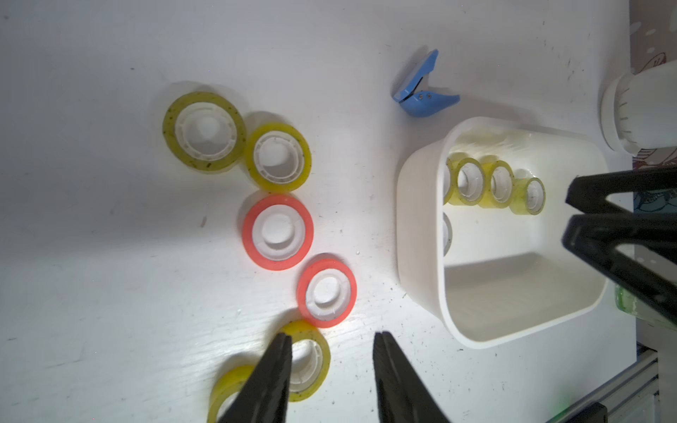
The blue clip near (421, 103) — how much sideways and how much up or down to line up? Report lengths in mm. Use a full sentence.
To aim the arm at the blue clip, jog it 78 millimeters right and 70 millimeters up.
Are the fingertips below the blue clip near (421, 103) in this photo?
Yes.
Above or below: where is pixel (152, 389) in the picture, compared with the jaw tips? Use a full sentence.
In the picture, pixel (152, 389) is below the jaw tips.
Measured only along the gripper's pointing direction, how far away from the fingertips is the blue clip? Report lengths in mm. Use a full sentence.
To be level with the blue clip, the gripper must still advance 168 millimeters.
